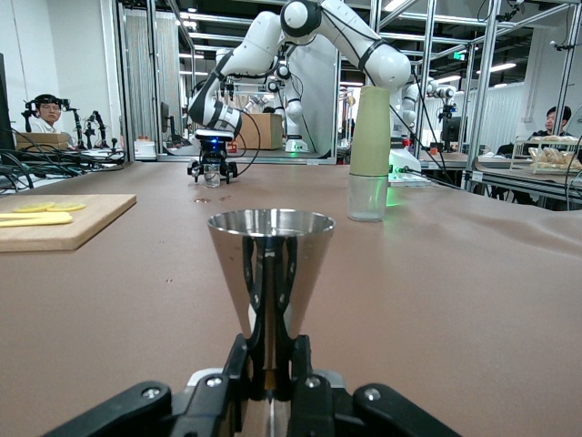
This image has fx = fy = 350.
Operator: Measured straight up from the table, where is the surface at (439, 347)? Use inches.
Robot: It's 0.0in up.
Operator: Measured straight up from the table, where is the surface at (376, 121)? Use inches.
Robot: Its height is 6.9in.
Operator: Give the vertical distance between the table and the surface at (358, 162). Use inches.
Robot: Its height is 4.1in.
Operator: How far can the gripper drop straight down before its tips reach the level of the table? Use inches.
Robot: The drop is 2.0in.
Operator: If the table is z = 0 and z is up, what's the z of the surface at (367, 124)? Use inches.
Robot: It's 6.8in up.
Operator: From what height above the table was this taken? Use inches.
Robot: It's 5.9in up.
